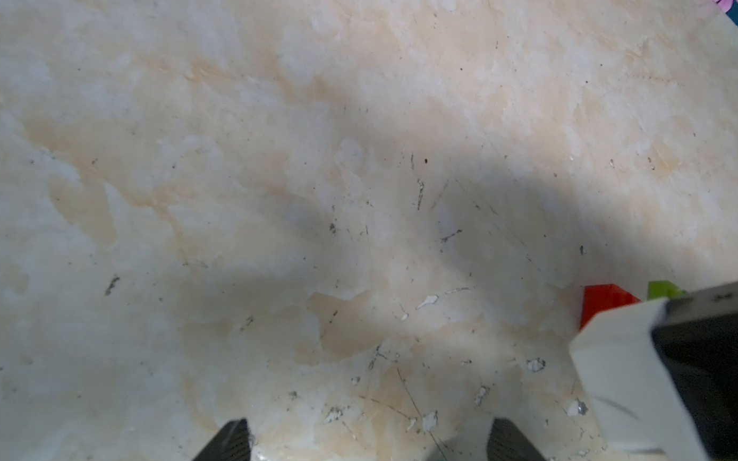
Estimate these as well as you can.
[request] Which is the closer of the two, the spot at pixel x=622, y=21 or the spot at pixel x=88, y=76?
[reply] spot at pixel x=88, y=76
[request] Tell me the distance from the viewpoint to the spot at pixel x=243, y=450. Give it in centimetres. Just the number.
[reply] 9.2
[request] Which has the lower depth value, the spot at pixel x=558, y=416 or the spot at pixel x=60, y=264?
[reply] spot at pixel x=60, y=264
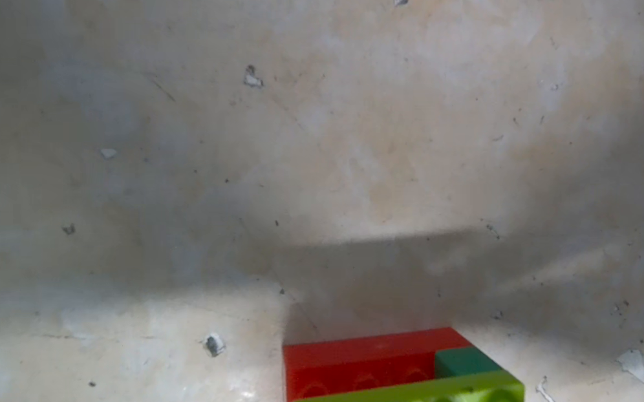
[request] Tell me the distance from the viewpoint to the spot at pixel x=376, y=195. Give it in centimetres. Just the number.
[reply] 15.0
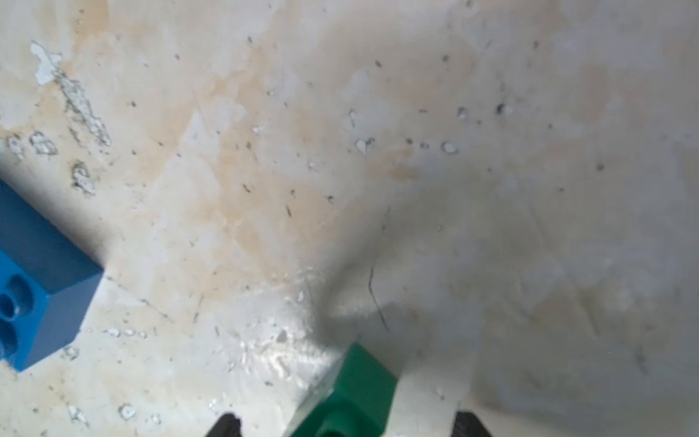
[request] Tell me the distance from the viewpoint to the spot at pixel x=255, y=34. Give it in centimetres. Just the number.
[reply] 10.0
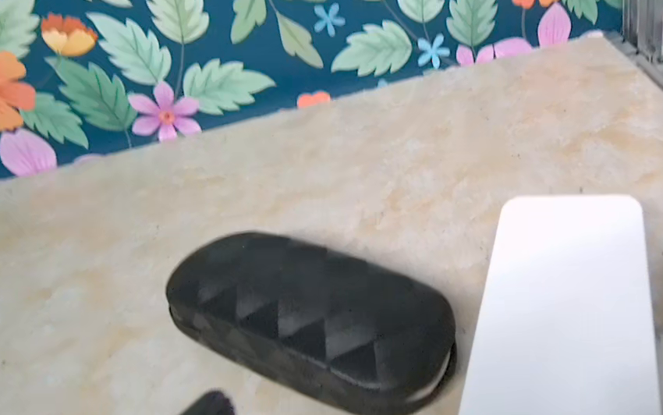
[request] Tell me the distance from the viewpoint to the spot at pixel x=430, y=60. Give it in centimetres. Just the number.
[reply] 50.4
